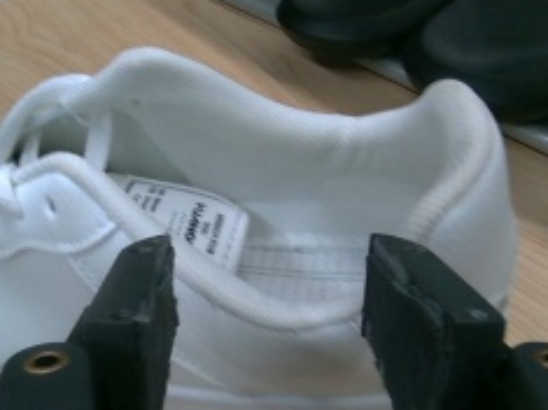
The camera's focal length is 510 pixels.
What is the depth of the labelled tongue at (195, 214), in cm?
18.3
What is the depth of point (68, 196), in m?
0.140
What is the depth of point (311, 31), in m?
0.267
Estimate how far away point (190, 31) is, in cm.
35.5
